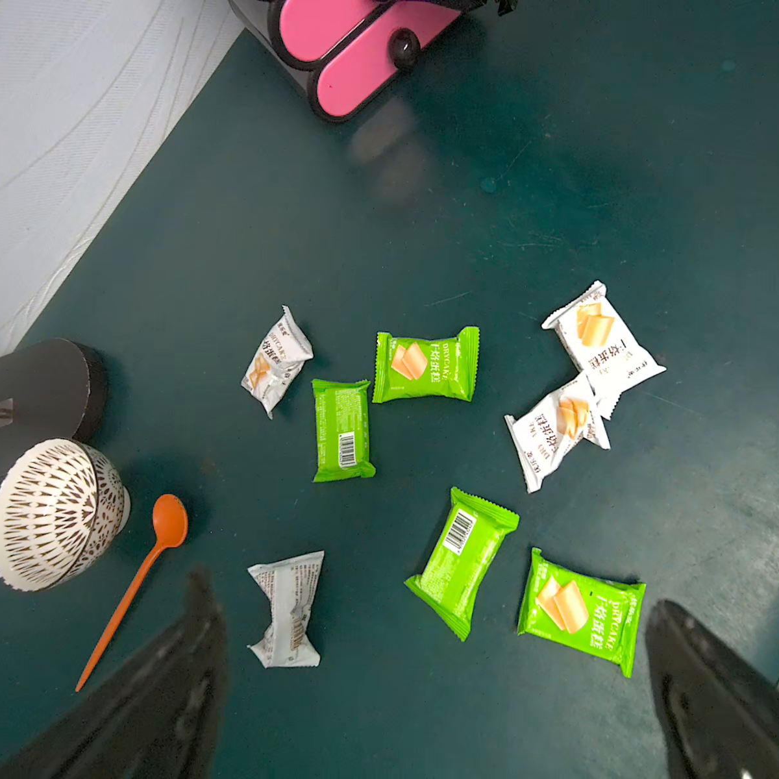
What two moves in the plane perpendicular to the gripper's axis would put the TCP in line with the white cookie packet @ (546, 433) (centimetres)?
right by 7.7 and down by 8.5
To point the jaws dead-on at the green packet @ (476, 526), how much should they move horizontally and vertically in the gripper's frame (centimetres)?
right by 2.7 and down by 13.7
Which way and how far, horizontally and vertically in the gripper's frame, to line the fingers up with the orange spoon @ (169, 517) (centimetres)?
left by 22.7 and down by 18.0
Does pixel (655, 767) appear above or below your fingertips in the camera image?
below
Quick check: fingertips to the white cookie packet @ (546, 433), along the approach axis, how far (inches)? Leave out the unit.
7.7
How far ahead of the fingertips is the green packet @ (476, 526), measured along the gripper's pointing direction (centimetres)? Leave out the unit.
16.6
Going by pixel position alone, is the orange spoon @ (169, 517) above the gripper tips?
yes
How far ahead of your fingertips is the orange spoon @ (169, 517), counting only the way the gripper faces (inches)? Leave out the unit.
8.6
